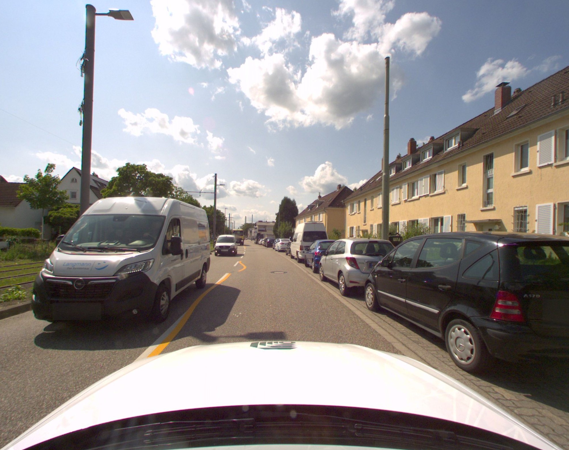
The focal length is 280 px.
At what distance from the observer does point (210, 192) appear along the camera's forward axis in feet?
122

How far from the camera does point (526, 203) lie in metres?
12.9

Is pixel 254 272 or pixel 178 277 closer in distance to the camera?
pixel 178 277

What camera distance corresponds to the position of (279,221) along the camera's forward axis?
78808 mm

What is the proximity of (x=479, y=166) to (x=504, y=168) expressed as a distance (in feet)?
5.07

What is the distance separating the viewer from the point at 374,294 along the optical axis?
5.60 meters

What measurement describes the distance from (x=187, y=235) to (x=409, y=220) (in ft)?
64.3

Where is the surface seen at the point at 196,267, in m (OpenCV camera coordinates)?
(-2.42, 1.16, 7.38)

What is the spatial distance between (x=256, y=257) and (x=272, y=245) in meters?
23.9

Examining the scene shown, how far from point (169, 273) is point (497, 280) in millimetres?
4965

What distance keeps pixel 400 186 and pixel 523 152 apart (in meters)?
10.0

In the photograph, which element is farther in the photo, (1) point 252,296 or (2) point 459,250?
(1) point 252,296

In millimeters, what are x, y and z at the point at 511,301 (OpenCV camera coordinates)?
(2241, 760, 2863)

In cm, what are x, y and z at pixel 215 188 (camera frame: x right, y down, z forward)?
(-949, -477, 3741)

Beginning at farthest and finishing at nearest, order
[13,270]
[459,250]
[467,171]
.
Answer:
[467,171], [13,270], [459,250]

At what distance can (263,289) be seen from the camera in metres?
7.98

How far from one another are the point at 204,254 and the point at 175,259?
281cm

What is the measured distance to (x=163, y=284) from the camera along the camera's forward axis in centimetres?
496

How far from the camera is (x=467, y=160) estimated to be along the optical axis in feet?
53.9

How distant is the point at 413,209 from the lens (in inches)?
850

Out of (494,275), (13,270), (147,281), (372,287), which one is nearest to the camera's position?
(494,275)

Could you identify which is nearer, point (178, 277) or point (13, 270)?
point (178, 277)

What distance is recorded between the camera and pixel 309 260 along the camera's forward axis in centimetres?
1316
